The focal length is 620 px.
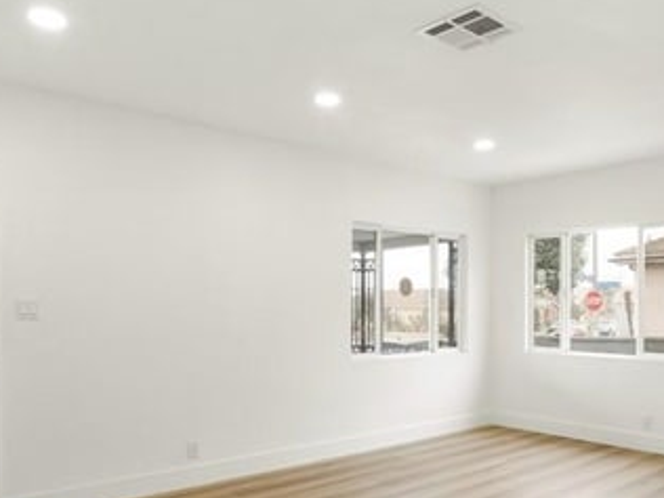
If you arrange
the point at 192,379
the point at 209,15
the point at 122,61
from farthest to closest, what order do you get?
the point at 192,379 > the point at 122,61 > the point at 209,15

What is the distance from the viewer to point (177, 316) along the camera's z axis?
4.74m

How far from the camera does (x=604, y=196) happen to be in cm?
614

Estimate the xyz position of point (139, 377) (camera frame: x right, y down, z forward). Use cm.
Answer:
(-138, 94, 452)

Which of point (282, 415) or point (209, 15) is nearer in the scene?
point (209, 15)

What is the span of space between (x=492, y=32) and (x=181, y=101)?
2.25 m

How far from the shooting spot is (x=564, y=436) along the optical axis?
20.4ft

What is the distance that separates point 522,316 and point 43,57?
5.18 m

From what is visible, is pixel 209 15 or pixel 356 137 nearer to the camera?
pixel 209 15

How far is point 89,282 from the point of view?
439 cm

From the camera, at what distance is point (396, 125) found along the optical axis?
4.93 metres

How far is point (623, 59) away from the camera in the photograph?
356 centimetres

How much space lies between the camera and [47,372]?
4.17m

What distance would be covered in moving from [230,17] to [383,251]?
138 inches

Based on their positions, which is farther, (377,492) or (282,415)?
(282,415)

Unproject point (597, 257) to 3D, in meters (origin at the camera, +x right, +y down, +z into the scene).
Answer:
(2.80, 0.10, 6.32)

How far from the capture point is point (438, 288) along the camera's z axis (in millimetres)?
6784

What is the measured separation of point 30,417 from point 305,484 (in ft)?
6.56

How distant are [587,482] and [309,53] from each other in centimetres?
376

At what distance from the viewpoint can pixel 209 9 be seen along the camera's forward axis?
10.3ft

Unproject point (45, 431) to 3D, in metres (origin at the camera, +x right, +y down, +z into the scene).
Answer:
(-1.88, 1.22, 4.12)

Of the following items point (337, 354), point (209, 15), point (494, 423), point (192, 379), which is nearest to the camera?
point (209, 15)

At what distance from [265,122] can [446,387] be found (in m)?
3.45
